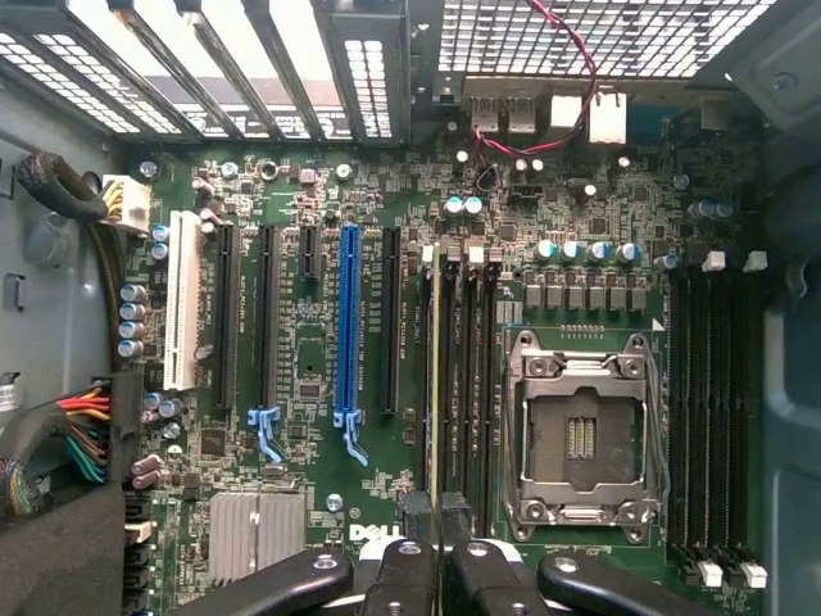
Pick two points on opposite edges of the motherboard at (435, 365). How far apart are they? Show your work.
Physical size ≈ 31.4 cm
Endpoints: (132, 365), (757, 365)
Size in the image = 757 - 132 = 625 px
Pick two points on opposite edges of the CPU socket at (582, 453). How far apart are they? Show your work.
Physical size ≈ 8.4 cm
Endpoints: (580, 525), (585, 352)
Size in the image = sqrt((585 - 580)^2 + (525 - 352)^2) = 173 px
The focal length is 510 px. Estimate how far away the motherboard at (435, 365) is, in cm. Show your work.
Depth = focal length * physical size / size in the image = 510 * 31.4 / 625 = 25.6 cm
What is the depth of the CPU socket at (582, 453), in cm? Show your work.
Depth = focal length * physical size / size in the image = 510 * 8.4 / 173 = 24.8 cm
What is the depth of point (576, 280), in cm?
25.3
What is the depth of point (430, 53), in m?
0.205
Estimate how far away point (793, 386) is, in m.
0.238
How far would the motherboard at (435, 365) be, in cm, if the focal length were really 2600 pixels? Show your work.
Depth = focal length * physical size / size in the image = 2600 * 31.4 / 625 = 130.6 cm
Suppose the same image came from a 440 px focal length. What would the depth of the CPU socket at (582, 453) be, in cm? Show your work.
Depth = focal length * physical size / size in the image = 440 * 8.4 / 173 = 21.4 cm
